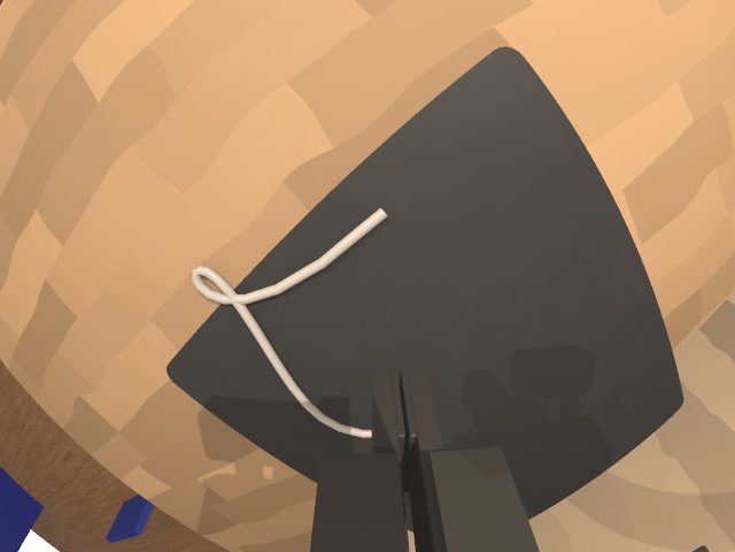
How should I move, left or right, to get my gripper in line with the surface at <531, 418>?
Right.
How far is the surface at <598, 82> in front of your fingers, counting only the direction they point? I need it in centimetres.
10.1 centimetres.
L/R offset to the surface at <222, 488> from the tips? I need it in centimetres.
Left: 14.2 centimetres.
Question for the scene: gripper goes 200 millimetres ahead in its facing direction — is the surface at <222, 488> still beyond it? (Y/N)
N.
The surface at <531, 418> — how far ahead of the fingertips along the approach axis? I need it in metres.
0.101 metres.
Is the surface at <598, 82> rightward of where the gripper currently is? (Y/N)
Y.
